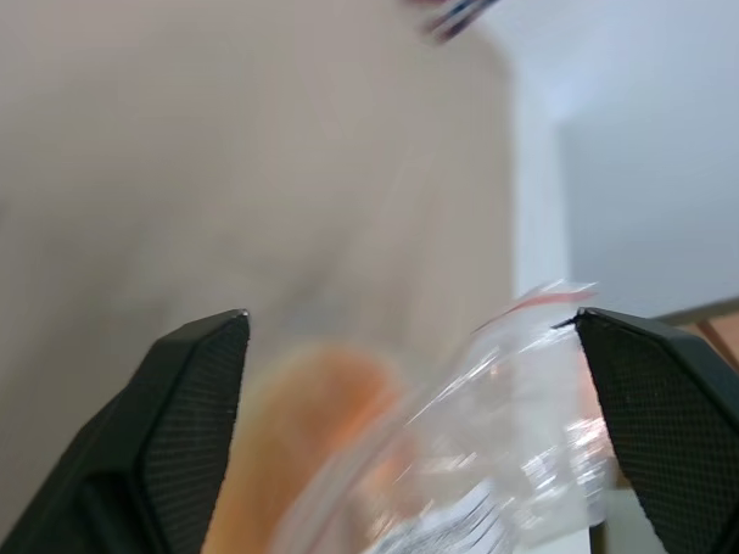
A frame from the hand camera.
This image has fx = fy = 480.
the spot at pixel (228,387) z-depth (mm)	86
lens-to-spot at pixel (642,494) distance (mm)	80
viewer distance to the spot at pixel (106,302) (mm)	135
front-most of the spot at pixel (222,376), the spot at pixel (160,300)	spot at pixel (222,376)
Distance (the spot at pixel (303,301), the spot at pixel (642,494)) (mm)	129
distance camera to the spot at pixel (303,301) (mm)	185
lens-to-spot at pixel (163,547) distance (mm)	61
